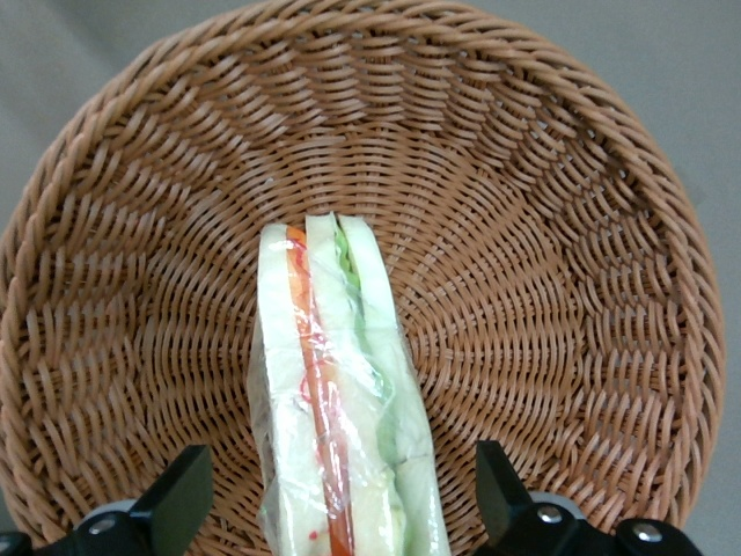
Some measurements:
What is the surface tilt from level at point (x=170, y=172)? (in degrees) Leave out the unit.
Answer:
62
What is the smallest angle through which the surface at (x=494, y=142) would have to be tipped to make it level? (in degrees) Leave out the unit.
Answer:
65
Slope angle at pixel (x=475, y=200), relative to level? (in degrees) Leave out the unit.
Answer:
5
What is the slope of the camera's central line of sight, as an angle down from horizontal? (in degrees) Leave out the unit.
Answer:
87
